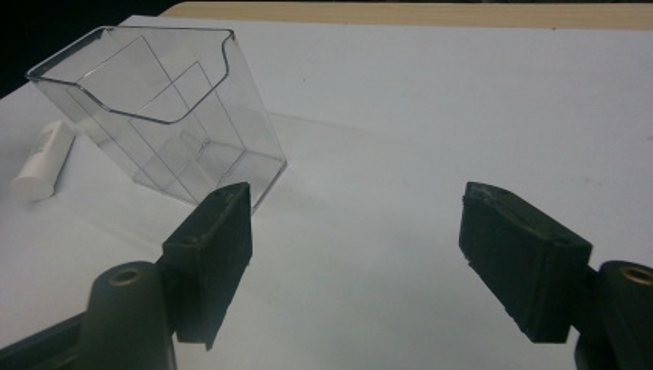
Q: Estimate the camera's range to pixel (442, 227).
Options: 196 mm | 58 mm | 107 mm
A: 196 mm
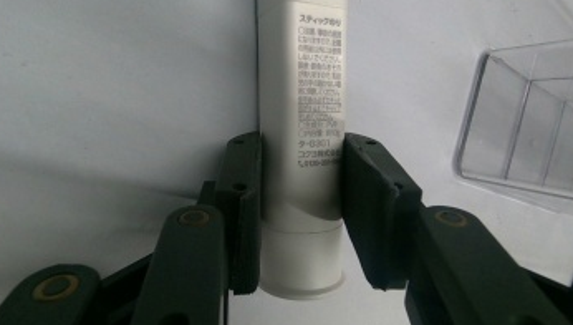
Q: Estimate the camera's range to pixel (192, 221).
Options: 69 mm | 33 mm
A: 69 mm
